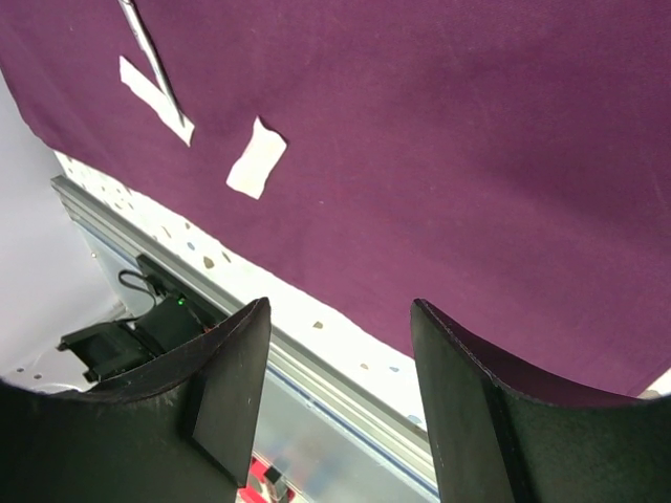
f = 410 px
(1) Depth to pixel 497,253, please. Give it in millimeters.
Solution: Somewhere near 190 mm.
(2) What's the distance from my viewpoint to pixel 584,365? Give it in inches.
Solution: Roughly 7.8 in.
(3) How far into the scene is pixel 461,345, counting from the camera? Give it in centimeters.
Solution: I'd estimate 9.8 cm.
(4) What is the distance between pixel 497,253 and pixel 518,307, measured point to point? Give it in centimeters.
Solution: About 3.2 cm apart.
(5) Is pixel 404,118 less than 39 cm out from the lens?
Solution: Yes.
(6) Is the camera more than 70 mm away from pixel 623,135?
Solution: Yes.
